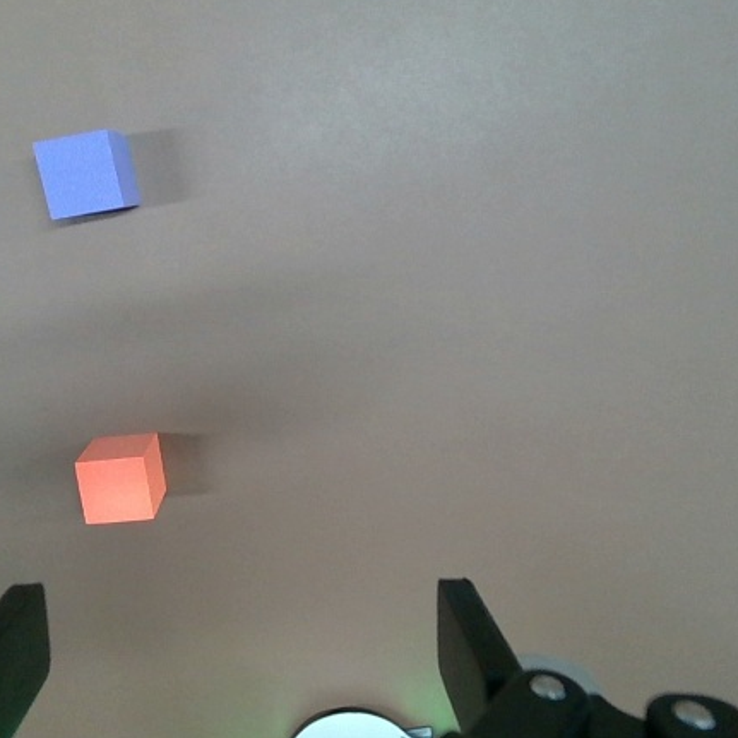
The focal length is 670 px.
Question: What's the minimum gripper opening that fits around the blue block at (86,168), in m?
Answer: Approximately 0.07 metres

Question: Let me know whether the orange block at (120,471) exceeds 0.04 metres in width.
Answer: Yes

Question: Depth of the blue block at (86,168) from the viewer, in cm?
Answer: Approximately 51 centimetres

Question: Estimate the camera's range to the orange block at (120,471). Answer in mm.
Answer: Approximately 578 millimetres

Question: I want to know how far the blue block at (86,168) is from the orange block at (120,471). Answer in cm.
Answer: Approximately 26 centimetres

